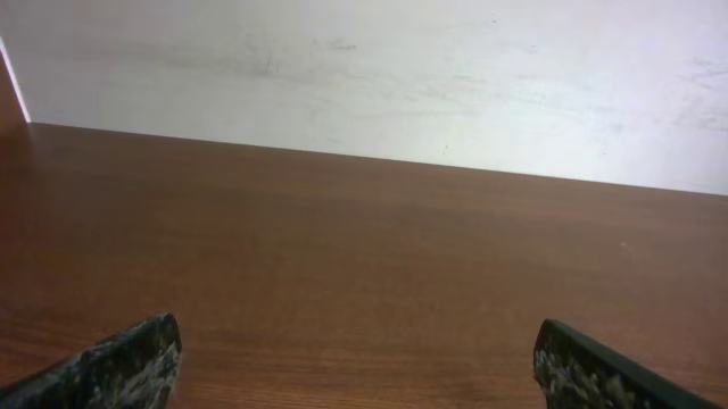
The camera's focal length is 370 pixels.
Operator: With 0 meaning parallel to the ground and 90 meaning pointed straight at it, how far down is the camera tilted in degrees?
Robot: 30
